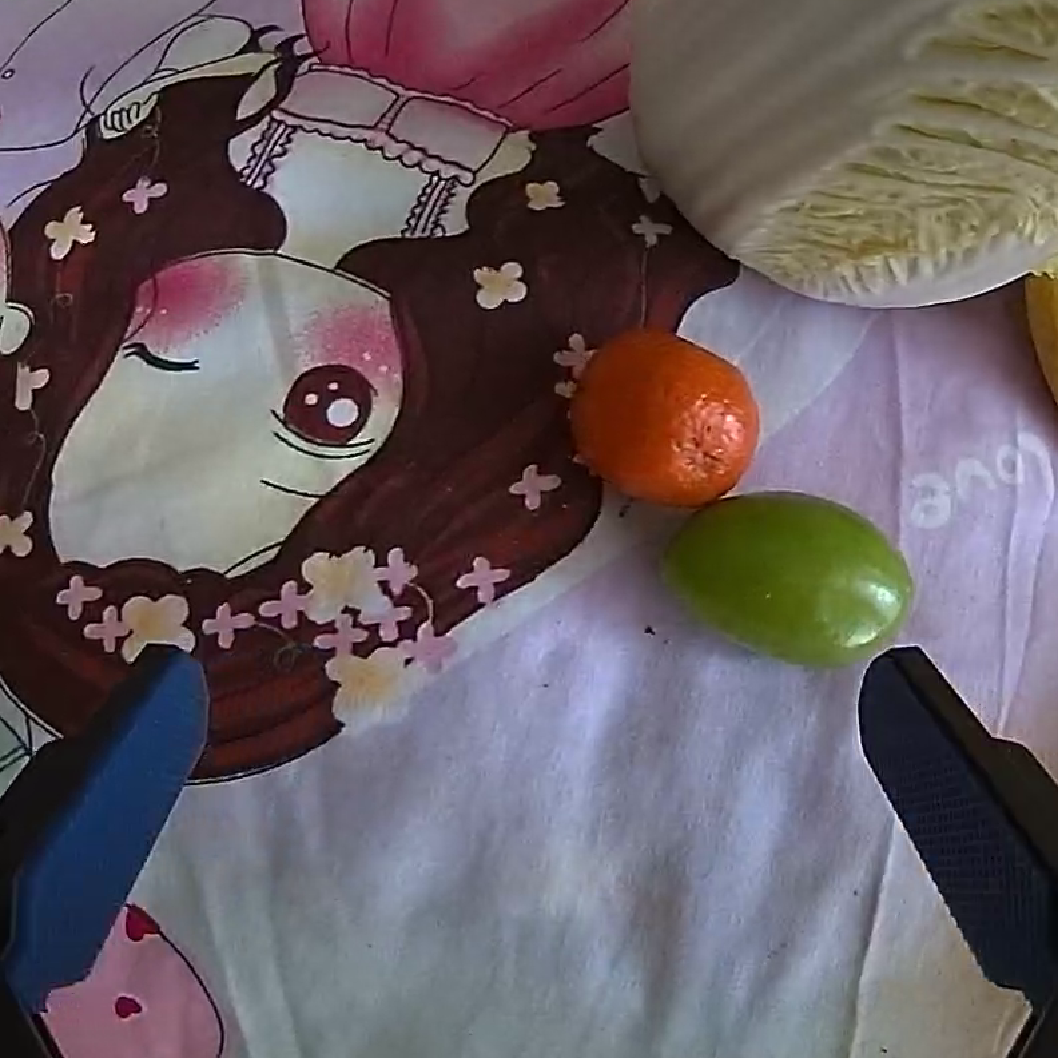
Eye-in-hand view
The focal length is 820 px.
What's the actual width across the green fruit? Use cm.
3.5
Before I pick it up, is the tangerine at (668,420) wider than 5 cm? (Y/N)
N
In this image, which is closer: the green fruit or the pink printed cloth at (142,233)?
green fruit
